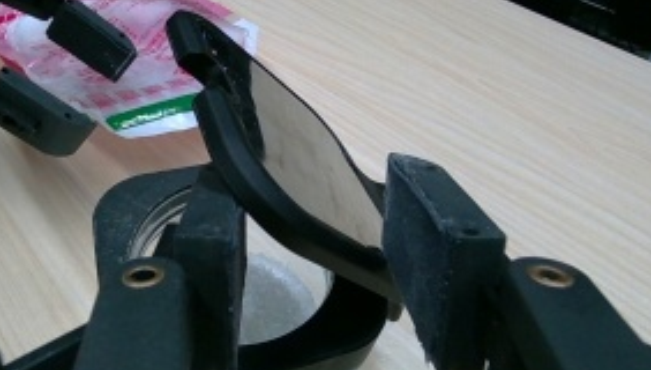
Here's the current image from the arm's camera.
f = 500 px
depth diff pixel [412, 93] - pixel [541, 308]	30.1 cm
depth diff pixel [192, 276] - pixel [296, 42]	-32.0 cm
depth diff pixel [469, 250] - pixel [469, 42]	-36.4 cm
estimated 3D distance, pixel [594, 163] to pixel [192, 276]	33.5 cm
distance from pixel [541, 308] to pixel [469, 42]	41.0 cm
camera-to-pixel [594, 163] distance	34.4 cm
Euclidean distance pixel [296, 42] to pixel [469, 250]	34.2 cm
